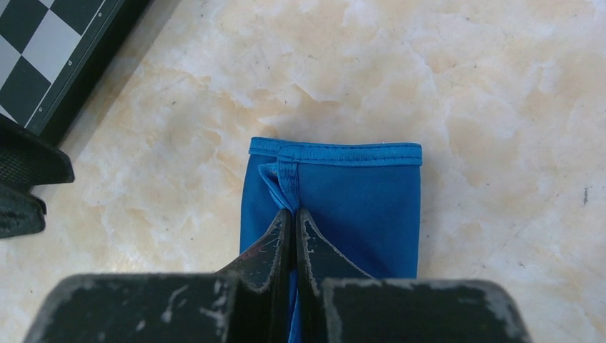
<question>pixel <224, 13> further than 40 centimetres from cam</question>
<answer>no</answer>
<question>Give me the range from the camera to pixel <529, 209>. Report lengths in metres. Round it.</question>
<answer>0.14 metres.</answer>
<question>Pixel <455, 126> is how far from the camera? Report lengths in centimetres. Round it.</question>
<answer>15 centimetres or so.</answer>
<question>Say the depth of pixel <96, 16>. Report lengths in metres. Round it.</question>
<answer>0.19 metres from the camera.</answer>
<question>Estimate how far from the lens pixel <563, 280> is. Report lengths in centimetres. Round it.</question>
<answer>About 13 centimetres.</answer>
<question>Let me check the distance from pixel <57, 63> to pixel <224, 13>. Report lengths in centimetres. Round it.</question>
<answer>Approximately 11 centimetres.</answer>
